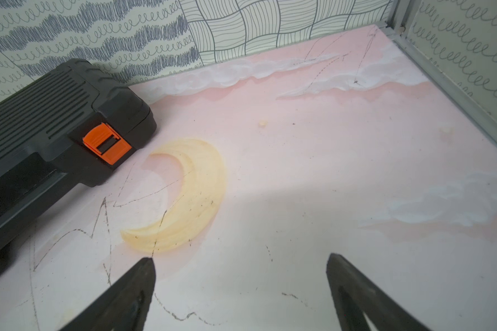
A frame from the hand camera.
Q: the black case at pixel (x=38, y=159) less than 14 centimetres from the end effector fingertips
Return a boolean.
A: false
